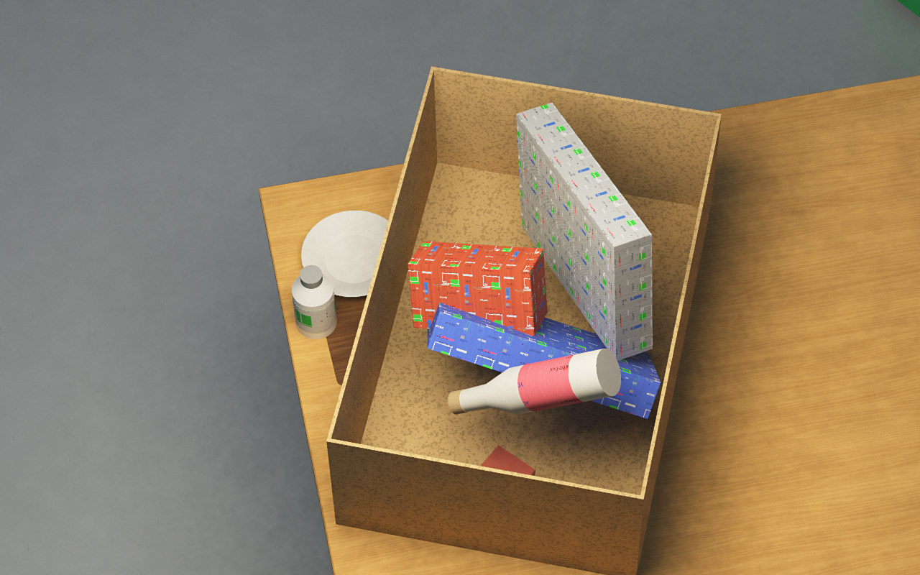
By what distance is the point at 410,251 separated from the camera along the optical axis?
367.7 centimetres

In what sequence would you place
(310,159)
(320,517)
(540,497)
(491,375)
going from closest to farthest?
(540,497) → (491,375) → (320,517) → (310,159)

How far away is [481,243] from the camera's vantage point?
3705mm

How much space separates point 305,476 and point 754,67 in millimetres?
1156

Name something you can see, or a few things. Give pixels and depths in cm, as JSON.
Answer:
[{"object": "box", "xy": [586, 231], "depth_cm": 335.5}]

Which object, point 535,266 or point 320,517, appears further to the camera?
point 320,517

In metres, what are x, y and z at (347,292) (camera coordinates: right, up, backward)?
(-0.155, -0.006, -3.648)

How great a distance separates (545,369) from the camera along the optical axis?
3.29 m

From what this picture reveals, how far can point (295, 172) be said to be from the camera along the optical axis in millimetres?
4699

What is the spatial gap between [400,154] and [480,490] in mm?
1500

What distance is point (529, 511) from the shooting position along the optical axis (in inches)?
130.86

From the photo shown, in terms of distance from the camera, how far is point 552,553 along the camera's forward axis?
11.177 feet

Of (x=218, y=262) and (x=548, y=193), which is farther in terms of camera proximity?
(x=218, y=262)

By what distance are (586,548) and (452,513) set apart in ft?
0.58

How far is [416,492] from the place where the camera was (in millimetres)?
3347

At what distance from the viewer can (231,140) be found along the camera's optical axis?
4739mm

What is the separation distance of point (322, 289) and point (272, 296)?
3.329 feet

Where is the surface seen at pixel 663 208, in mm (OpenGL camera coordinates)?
(288, 112, -3733)
